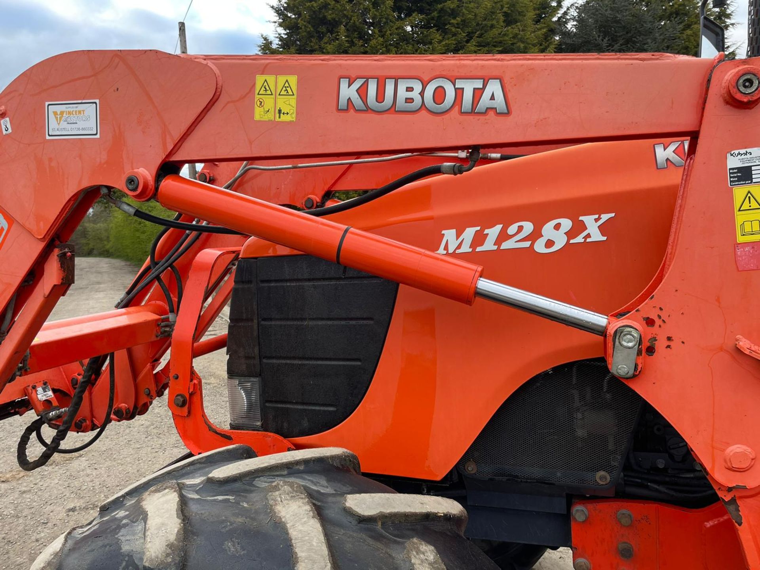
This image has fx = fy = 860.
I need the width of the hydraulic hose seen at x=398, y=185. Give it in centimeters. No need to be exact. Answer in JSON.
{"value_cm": 2}
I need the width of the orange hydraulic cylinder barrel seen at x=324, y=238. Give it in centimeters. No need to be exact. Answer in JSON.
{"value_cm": 8}
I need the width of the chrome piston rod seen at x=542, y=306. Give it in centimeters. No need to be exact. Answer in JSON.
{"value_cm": 4}
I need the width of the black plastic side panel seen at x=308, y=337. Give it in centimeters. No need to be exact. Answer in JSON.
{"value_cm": 40}
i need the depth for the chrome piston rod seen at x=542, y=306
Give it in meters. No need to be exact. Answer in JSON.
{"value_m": 1.83}
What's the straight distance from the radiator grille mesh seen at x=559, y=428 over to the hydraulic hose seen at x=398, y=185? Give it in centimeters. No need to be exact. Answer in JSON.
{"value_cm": 71}
